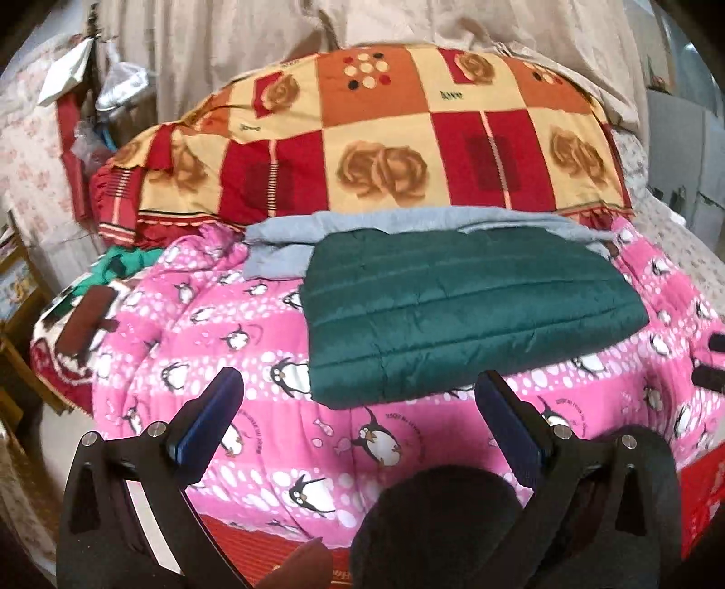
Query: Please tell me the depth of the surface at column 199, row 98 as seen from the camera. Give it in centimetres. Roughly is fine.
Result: 73 centimetres
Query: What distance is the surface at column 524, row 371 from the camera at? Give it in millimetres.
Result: 254 millimetres
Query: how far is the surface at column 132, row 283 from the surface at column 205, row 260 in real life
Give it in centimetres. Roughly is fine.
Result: 17 centimetres
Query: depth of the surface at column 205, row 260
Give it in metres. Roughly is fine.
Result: 0.53 metres
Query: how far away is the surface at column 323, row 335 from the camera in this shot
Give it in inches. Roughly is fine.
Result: 10 inches
